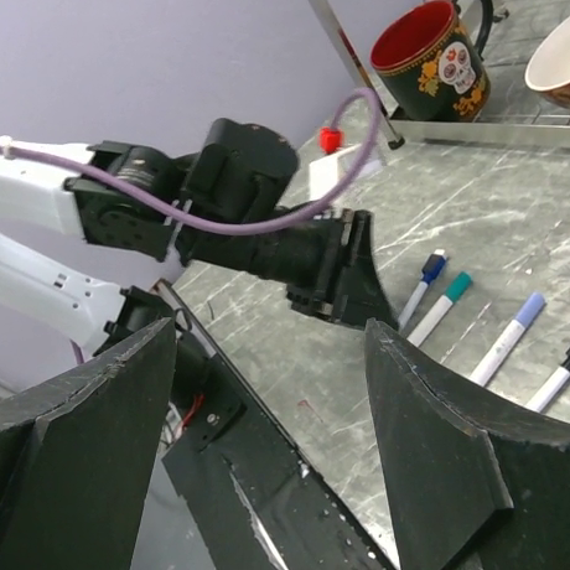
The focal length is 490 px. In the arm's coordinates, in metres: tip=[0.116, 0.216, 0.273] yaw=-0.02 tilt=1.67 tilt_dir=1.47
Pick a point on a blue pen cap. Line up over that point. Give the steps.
Blue pen cap: at (535, 302)
Spot straight below the gripper: (540, 564)
Error right in the picture ≈ 0.064 m
Error up in the picture ≈ 0.178 m
Picture right, in the arm's axes = (cos(yaw), sin(yaw)) = (cos(-0.02), sin(-0.02)) = (1.000, -0.020)
Picture up, in the arm's axes = (-sin(yaw), cos(yaw)) = (0.020, 1.000)
Move = error right × picture right + error up × picture up = 0.064 × (1.000, -0.020) + 0.178 × (0.020, 1.000) = (0.068, 0.177) m
New position = tip + move = (0.116, 0.216) + (0.068, 0.177) = (0.184, 0.393) m
Length of the move = √(0.068² + 0.177²) = 0.190 m
Lined up before moving (within 0.02 m)? 0.190 ≥ 0.02, so no
